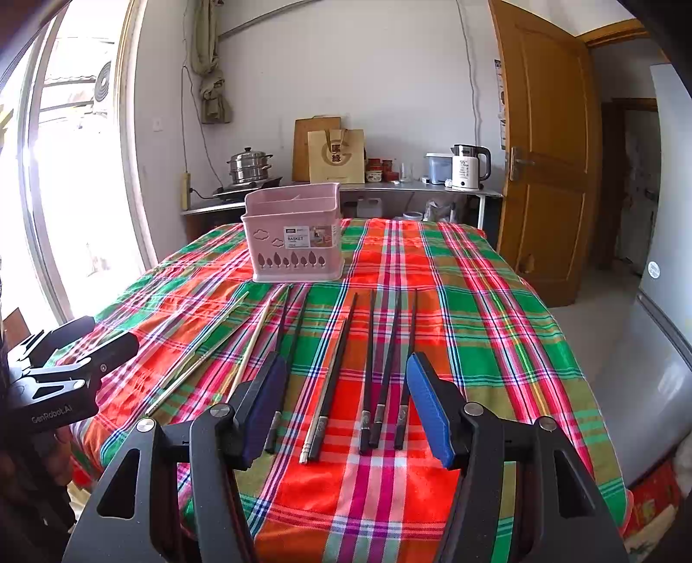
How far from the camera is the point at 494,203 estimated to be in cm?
120.0

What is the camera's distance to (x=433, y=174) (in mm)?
1377

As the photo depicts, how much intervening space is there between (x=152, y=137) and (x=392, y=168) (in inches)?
59.18

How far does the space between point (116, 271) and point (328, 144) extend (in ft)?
5.277

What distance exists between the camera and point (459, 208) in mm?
1531

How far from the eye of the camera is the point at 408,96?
1330 millimetres

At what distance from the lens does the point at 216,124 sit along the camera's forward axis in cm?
151.9

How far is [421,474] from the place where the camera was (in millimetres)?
147

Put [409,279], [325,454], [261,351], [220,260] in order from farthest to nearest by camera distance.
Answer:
[220,260]
[409,279]
[261,351]
[325,454]

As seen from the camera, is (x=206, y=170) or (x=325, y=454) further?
(x=206, y=170)

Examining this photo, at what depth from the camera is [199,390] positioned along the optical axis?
22.2 centimetres

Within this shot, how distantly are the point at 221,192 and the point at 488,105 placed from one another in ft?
5.891

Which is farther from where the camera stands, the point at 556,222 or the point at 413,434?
the point at 556,222

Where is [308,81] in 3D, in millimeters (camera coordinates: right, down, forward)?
(-236, -1396, 1362)

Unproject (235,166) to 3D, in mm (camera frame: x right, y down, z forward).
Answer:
(-652, -749, 1391)

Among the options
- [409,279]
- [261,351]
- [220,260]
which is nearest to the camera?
[261,351]

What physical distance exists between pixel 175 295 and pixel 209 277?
0.238 feet

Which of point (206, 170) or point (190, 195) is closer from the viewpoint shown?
point (190, 195)

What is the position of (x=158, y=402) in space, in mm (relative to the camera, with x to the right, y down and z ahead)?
(-184, 110, 199)

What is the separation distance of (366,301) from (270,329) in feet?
0.421

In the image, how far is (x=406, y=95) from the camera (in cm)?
133.2

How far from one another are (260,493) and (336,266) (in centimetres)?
33.2

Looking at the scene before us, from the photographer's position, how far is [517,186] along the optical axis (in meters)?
1.102
